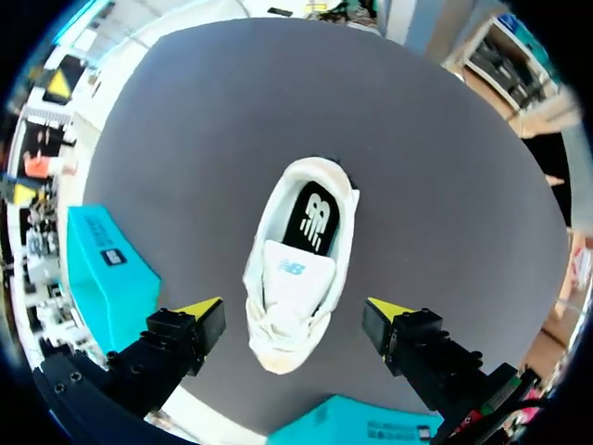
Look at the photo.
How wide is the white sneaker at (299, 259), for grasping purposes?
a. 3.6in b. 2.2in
a
